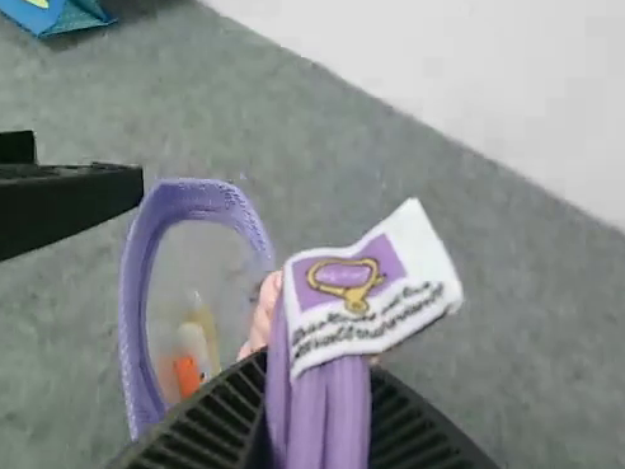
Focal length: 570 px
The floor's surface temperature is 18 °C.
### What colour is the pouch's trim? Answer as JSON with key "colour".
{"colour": "purple"}

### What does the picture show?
A black gripper holds a purple-trimmed item with a printed white tag above a grey floor, with a blue-green object in the top left corner.

### What's the range from the camera to pixel [288, 31]? (Unit: centimetres)
57.5 cm

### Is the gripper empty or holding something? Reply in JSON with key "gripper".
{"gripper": "holding something"}

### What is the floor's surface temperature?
18 °C

### Is the camera closer to pixel [352, 60] than to the white wall near [507, 50]?
nope

